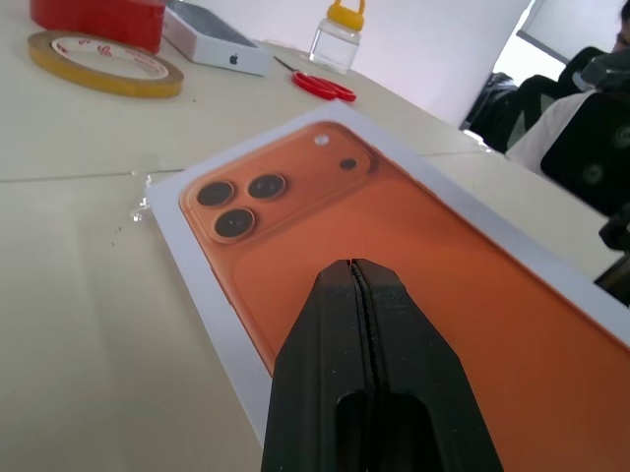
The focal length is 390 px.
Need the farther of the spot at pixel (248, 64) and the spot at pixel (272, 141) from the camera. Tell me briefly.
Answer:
Looks like the spot at pixel (248, 64).
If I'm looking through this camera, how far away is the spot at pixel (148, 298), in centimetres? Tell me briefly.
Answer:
The camera is 13.4 centimeters from the spot at pixel (148, 298).
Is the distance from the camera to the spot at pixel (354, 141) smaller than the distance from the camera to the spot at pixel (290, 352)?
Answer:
nope
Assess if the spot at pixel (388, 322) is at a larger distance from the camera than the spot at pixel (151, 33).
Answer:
nope
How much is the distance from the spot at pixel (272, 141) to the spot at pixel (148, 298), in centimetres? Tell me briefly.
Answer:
approx 8.7 centimeters
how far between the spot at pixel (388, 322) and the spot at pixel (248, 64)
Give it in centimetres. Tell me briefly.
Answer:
My estimate is 46.4 centimeters.
